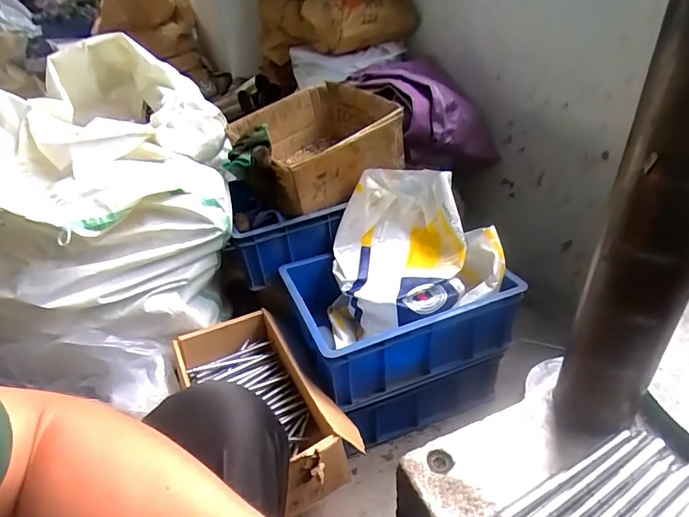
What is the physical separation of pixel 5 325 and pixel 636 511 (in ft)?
3.075

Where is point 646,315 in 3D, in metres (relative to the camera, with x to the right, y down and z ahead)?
(0.215, 0.041, 0.334)

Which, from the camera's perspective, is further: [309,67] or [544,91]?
[309,67]

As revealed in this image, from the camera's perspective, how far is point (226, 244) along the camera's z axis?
2.920ft

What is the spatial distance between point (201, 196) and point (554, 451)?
0.676 metres

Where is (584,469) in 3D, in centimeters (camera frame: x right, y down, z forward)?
(19.1, 16.9, 37.1)

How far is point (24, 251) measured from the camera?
0.761 metres

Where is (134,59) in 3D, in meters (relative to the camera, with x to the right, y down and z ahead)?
(-0.455, -0.431, 0.943)

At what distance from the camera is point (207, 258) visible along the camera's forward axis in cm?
86.8

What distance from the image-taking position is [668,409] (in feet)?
1.317

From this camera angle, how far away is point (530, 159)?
115.1cm

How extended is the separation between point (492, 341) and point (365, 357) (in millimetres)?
273

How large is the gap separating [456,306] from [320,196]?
0.339 metres

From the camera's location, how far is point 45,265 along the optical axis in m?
0.751

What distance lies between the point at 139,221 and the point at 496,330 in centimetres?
69.3

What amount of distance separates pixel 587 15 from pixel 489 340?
675 millimetres

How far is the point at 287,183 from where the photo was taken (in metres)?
0.859

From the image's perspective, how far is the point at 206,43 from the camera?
2251 millimetres

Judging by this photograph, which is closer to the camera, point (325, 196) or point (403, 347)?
point (403, 347)

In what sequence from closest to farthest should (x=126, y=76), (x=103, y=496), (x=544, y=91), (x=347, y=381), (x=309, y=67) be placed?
(x=103, y=496) → (x=347, y=381) → (x=126, y=76) → (x=544, y=91) → (x=309, y=67)

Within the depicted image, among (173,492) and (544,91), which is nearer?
(173,492)

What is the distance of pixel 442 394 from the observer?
2.853 feet

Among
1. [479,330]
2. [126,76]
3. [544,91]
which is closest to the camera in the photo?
[479,330]
